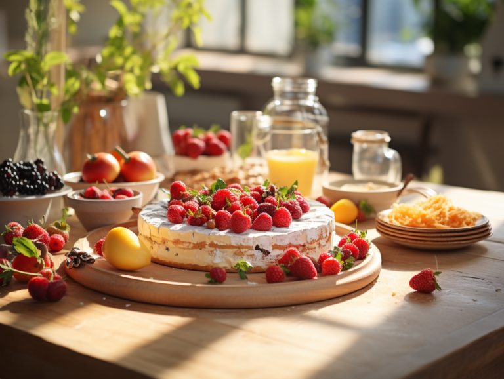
Q: Say which is nearer to the lens: the wooden plate near (216, 295) or the bowl of apples near (118, 172).
A: The wooden plate, by the look of it.
Q: Seen from the camera, which is farther off, the glass jar near (301, 110) or the point at (238, 227)?
A: It would be the glass jar near (301, 110).
Q: Give the depth of the white ceramic bowl near (372, 196) relative to the camera.
A: Somewhere near 1.27 m.
Q: Work out which of the point at (121, 137) and the round cake near (231, 243) is closer to the camera.
A: It looks like the round cake near (231, 243) is nearer.
